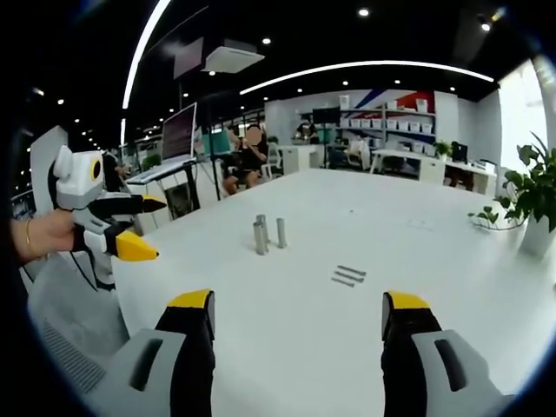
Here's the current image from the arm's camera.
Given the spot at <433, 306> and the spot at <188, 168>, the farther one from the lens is the spot at <188, 168>.
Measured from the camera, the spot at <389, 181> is eight hundred forty-seven millimetres away.
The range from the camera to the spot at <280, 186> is eight hundred twenty-two millimetres.
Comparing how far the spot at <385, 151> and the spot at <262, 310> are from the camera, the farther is the spot at <385, 151>.
